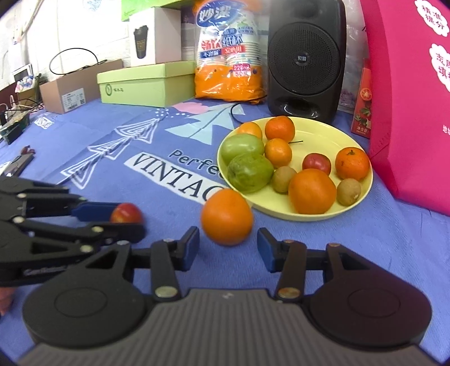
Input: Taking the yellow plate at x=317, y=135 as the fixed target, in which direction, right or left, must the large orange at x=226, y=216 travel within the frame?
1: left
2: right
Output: 2
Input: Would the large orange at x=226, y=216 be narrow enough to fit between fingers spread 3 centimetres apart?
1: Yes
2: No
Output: 2
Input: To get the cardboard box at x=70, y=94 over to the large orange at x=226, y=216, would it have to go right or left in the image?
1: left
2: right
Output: 2
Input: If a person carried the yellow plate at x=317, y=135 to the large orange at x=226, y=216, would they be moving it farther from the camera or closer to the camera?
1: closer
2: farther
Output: 1
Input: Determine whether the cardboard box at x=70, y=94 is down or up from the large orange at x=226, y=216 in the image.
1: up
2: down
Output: 1
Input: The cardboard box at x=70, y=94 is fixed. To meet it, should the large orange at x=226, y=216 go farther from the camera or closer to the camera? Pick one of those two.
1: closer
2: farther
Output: 2
